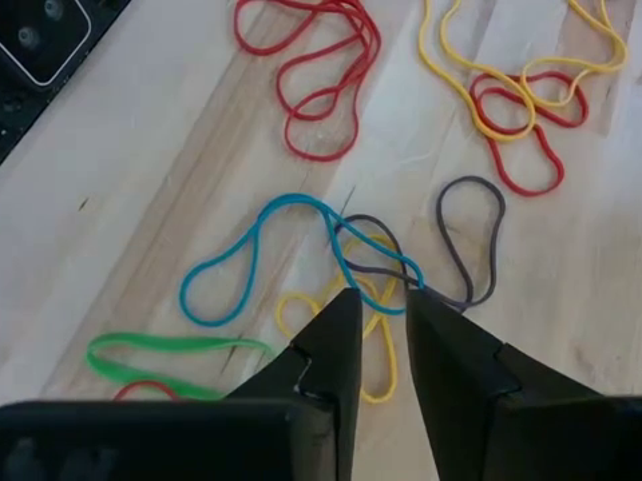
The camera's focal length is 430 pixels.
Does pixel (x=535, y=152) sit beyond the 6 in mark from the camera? yep
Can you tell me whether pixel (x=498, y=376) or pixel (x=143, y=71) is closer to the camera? pixel (x=498, y=376)
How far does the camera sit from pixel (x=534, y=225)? around 8.6 in
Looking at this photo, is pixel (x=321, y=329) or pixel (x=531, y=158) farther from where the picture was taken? pixel (x=531, y=158)
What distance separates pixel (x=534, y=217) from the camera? around 8.6 in
